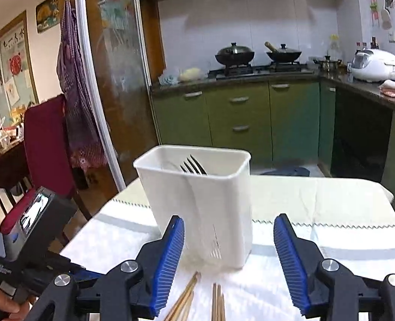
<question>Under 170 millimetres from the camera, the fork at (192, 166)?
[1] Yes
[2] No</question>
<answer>2</answer>
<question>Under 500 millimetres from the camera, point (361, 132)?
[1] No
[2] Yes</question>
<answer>1</answer>
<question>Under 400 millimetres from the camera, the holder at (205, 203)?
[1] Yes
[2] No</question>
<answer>1</answer>
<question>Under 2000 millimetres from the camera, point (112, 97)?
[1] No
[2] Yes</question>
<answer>2</answer>
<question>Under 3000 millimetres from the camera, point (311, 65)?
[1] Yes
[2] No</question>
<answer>1</answer>
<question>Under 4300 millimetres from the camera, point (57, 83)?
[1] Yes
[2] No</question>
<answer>1</answer>
